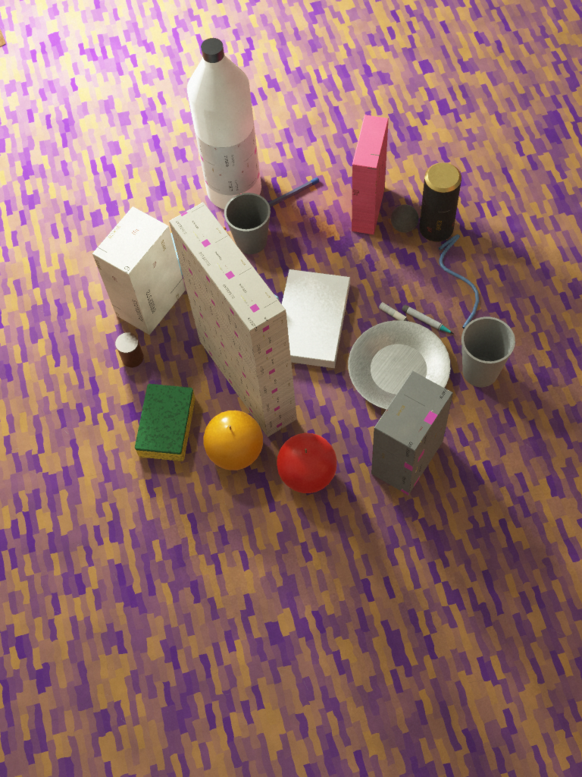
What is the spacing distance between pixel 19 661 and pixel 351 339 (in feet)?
2.112

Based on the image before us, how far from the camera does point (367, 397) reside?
1500mm

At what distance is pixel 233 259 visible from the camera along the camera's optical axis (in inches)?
49.84

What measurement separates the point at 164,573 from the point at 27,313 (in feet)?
1.542

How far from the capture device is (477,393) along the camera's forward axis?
59.58 inches

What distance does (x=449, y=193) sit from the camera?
1.516 m

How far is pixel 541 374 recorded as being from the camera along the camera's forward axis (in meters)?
1.522

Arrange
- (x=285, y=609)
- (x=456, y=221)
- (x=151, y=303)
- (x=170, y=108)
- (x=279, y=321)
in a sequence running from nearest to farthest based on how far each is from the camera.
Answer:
(x=279, y=321), (x=285, y=609), (x=151, y=303), (x=456, y=221), (x=170, y=108)

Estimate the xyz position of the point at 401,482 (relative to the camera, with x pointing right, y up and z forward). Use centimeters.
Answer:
(14.9, -12.8, 142.7)

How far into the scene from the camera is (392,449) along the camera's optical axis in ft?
4.425

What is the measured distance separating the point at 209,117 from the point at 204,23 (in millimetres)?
456

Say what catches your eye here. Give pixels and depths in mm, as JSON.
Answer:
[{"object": "pen", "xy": [425, 319], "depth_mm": 1560}, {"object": "pencil", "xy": [294, 192], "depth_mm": 1675}]

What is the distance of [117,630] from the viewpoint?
1386mm

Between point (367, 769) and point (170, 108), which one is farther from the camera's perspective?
point (170, 108)

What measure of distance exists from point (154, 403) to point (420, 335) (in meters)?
0.399

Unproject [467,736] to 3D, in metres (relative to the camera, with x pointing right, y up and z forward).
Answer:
(0.219, -0.431, 1.308)

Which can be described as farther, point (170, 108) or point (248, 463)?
point (170, 108)

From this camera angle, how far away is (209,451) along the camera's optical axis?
1435mm
